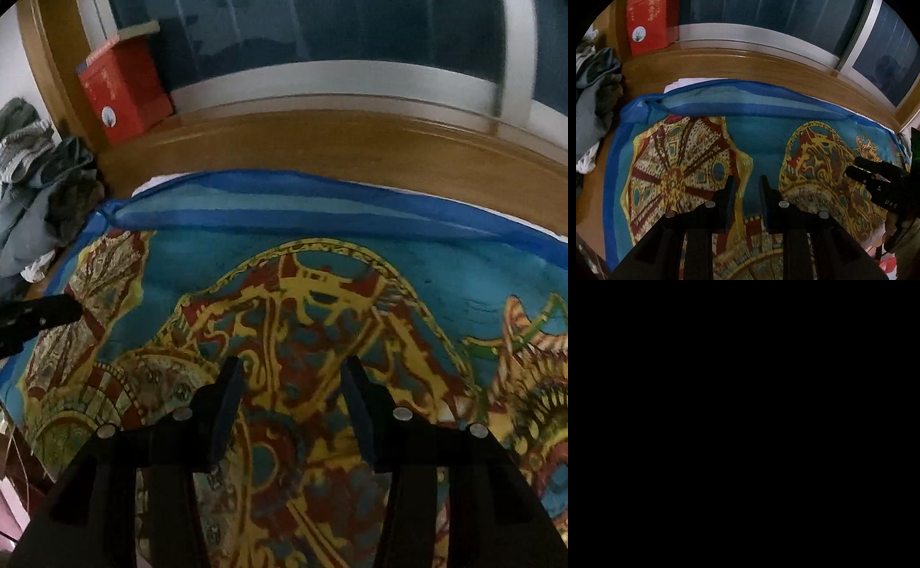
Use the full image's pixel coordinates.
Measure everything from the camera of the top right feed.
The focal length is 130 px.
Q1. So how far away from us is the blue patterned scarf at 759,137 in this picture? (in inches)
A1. 7.9 in

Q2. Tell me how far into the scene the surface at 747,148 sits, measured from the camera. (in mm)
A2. 188 mm

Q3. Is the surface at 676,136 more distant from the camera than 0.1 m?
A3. yes

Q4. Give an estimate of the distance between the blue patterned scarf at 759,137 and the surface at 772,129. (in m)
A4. 0.031 m

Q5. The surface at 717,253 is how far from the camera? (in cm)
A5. 10.8 cm

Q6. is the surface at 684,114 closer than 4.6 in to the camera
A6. no

